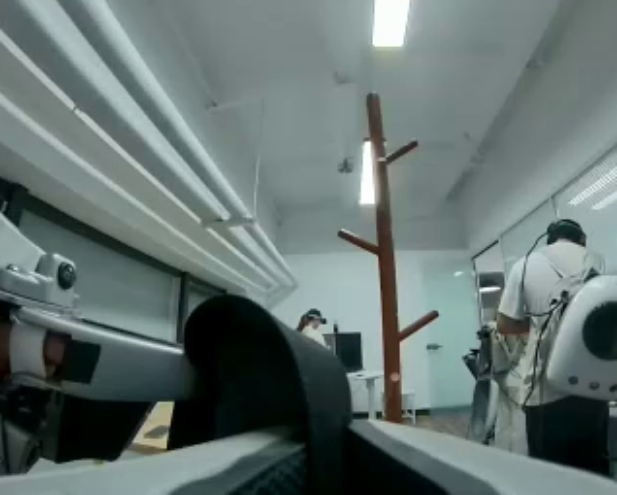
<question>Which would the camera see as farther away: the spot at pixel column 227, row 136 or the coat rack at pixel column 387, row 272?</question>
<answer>The spot at pixel column 227, row 136</answer>
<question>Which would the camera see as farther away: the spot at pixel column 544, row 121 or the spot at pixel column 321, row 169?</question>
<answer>The spot at pixel column 321, row 169</answer>
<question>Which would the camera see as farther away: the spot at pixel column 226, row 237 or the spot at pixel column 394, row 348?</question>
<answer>The spot at pixel column 226, row 237</answer>
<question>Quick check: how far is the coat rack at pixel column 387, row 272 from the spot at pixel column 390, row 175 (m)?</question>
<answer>3.87 metres</answer>
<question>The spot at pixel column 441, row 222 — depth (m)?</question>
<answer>4.71 metres</answer>
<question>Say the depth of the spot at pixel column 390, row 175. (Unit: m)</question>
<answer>4.13 metres</answer>
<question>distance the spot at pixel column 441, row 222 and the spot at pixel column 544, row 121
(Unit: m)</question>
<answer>2.51 metres</answer>
